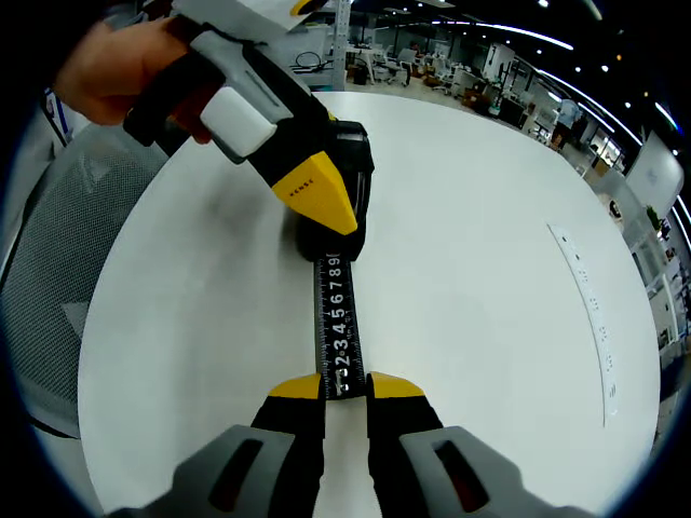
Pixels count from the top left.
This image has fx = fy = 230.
how wide is the tape measure @ column 339, row 355, more than 4.8 centimetres? Yes or no?
no
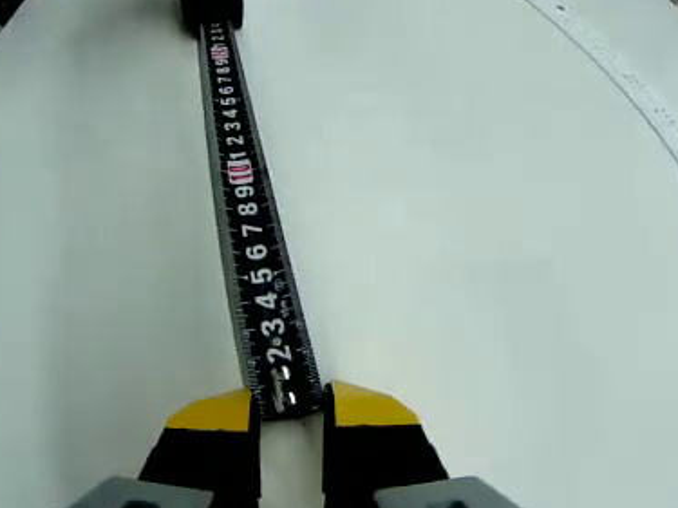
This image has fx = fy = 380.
how wide is the black tape measure, more than 4 centimetres? Yes or no?
no
